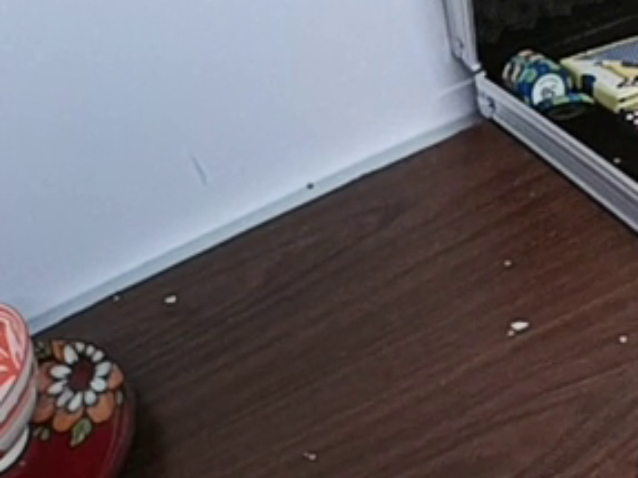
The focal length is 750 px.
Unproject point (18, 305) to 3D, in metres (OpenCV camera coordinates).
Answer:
(-0.209, 0.044, 0.493)

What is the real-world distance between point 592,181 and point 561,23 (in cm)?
15.0

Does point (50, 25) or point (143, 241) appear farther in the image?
point (143, 241)

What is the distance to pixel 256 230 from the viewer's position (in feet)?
1.627

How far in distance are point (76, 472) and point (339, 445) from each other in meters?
0.139

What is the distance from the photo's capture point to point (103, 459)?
1.173 ft

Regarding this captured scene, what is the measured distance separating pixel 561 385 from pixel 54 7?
34.5cm

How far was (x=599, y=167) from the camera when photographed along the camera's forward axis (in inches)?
16.40

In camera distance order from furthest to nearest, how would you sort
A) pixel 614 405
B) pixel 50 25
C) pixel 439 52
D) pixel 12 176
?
pixel 439 52 > pixel 12 176 > pixel 50 25 > pixel 614 405

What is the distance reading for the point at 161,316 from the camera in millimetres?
454

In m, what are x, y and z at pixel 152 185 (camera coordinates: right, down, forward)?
(-0.111, -0.036, 0.491)

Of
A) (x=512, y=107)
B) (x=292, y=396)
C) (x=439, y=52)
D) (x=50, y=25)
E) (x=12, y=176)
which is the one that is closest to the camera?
(x=292, y=396)

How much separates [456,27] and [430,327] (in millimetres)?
224

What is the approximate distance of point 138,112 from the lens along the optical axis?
0.461 metres

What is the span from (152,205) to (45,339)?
115 millimetres

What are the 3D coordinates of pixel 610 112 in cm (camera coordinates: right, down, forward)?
(19.4, -8.7, 47.2)

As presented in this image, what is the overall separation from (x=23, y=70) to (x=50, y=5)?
0.140 feet

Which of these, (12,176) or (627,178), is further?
(12,176)

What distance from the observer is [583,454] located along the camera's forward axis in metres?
0.314

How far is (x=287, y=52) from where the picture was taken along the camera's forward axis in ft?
1.573

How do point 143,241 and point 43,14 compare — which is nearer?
point 43,14

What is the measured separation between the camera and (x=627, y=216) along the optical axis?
1.339ft

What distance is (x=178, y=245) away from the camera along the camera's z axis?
516 mm
